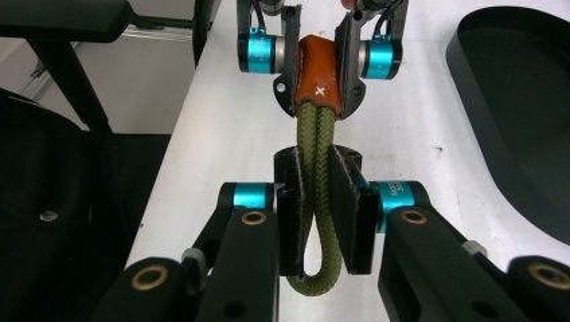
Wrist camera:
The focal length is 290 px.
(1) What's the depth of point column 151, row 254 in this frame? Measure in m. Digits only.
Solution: 0.221
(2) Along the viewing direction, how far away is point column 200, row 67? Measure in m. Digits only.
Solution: 0.342
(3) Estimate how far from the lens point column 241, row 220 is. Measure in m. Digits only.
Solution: 0.068
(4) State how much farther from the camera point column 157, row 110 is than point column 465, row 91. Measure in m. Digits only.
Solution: 0.920
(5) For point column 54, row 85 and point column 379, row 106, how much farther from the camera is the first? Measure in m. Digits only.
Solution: 1.021
